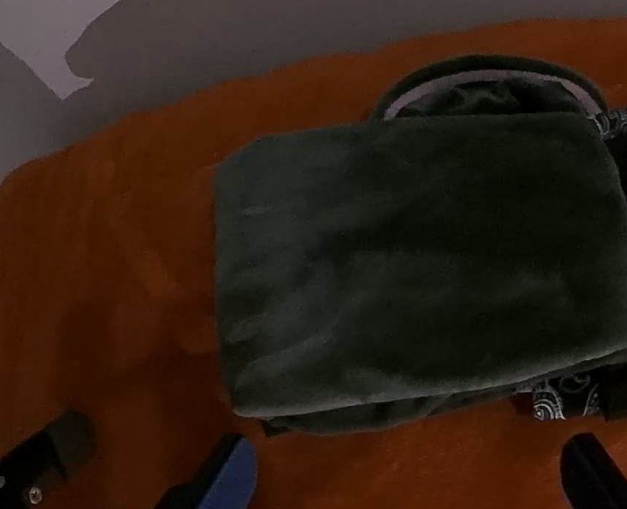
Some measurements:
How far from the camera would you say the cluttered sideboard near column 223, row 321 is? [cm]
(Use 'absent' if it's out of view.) absent
Find a green fleece and give the pixel. (Use 'absent' if it's out of view.) column 425, row 261
